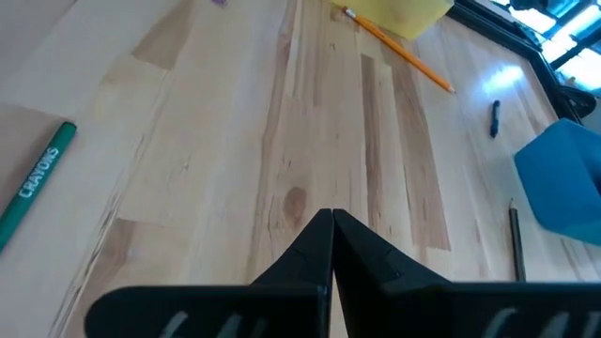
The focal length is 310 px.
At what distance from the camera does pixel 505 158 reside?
1.276 feet

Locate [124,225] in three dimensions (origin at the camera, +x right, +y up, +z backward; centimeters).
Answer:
(-10.6, -3.3, -17.6)

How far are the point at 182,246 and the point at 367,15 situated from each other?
37.6 cm

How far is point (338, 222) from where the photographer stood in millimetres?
92

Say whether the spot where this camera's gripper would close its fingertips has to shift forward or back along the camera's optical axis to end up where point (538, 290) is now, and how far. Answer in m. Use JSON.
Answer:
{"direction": "back", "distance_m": 0.074}

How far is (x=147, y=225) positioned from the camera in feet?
0.594

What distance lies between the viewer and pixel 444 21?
0.525 metres

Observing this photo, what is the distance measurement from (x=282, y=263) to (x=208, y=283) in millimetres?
134

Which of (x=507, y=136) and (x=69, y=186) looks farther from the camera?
(x=507, y=136)

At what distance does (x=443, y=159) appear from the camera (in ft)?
1.095

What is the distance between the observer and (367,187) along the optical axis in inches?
10.55

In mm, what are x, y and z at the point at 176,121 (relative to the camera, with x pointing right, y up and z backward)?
(-96, 35, -222)

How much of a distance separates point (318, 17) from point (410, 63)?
13.8 cm

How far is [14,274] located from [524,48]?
786 millimetres

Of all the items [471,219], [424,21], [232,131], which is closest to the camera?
[232,131]

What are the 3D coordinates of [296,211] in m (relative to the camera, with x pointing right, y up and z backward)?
(-0.007, -0.031, -0.227)

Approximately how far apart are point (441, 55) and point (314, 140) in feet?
1.018

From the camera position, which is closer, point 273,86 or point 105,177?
point 105,177

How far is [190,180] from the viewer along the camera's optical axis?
0.205 metres

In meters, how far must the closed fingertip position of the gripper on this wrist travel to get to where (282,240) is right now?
0.111

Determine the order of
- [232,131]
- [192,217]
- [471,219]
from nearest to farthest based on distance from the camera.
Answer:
[192,217] < [232,131] < [471,219]

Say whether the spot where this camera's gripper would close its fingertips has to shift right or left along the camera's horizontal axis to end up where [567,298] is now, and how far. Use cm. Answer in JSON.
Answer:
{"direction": "right", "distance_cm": 1.9}

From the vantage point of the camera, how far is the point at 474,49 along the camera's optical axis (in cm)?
52.1

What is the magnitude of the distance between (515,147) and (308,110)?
31.3 cm

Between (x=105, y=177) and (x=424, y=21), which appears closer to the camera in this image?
(x=105, y=177)

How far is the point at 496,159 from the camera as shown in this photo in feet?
1.241

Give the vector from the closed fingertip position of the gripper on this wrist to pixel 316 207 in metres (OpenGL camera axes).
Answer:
(-0.002, -0.011, -0.127)
